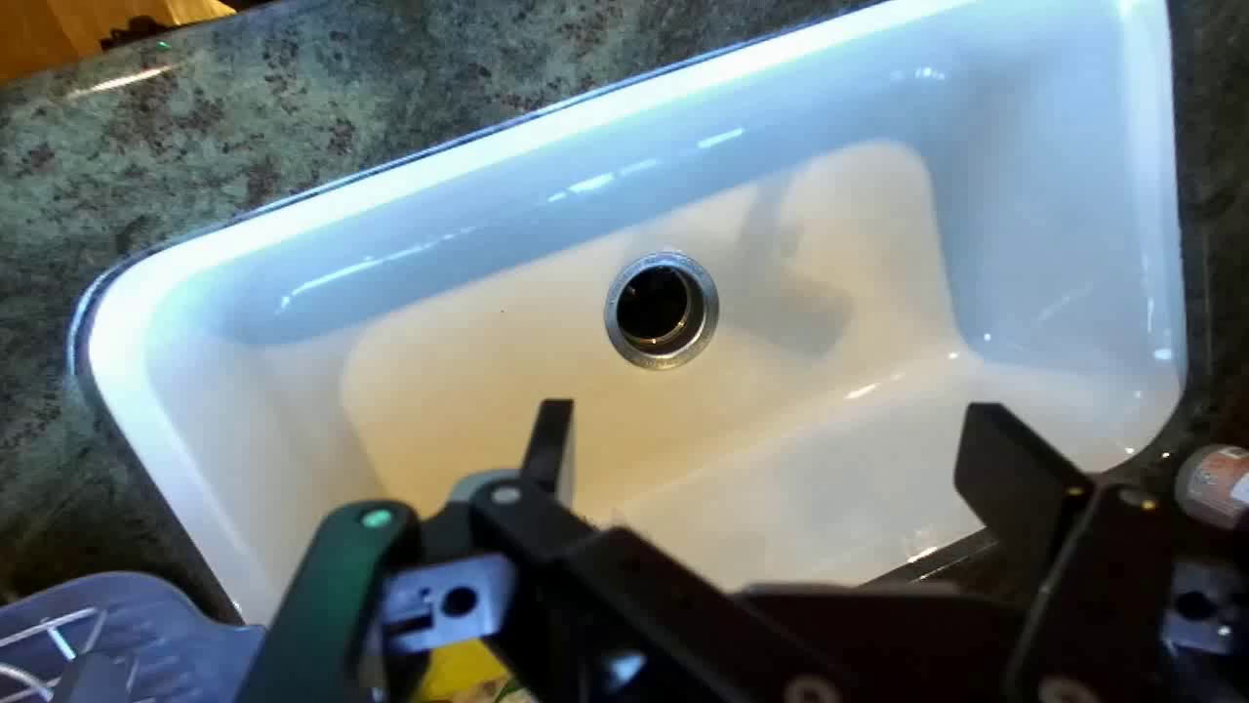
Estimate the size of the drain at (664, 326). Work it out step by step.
Actual size: about 11.3 cm
Edges: (649, 254), (673, 366)
Apparent size = sqrt((673 - 649)^2 + (366 - 254)^2) = 115 px
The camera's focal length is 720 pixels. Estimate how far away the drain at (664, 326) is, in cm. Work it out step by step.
Distance = focal length * actual size / apparent size = 720 * 11.3 / 115 = 70.7 cm
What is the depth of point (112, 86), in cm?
33.8
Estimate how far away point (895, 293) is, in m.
0.729
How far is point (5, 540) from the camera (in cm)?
38.1
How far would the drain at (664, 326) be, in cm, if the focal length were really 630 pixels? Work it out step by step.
Distance = focal length * actual size / apparent size = 630 * 11.3 / 115 = 61.9 cm
